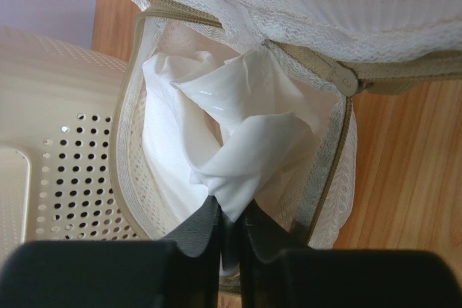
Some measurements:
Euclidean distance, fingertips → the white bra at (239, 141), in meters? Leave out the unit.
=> 0.055
